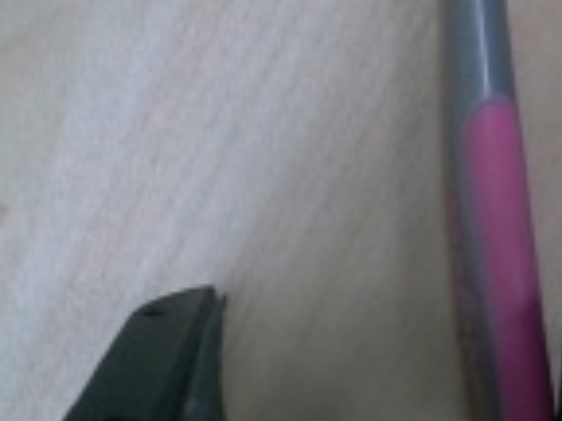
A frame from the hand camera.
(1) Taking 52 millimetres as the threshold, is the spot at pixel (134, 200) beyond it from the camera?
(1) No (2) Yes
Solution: (2)
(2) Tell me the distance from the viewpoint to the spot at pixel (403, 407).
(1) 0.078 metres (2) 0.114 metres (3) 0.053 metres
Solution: (2)
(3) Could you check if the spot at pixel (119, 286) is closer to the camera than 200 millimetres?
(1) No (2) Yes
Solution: (2)
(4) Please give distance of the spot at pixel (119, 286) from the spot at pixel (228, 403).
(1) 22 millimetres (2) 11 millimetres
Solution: (1)
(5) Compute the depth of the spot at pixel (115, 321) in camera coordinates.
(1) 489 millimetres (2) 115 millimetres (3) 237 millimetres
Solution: (2)
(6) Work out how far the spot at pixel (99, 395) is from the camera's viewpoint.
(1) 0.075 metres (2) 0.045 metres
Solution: (1)
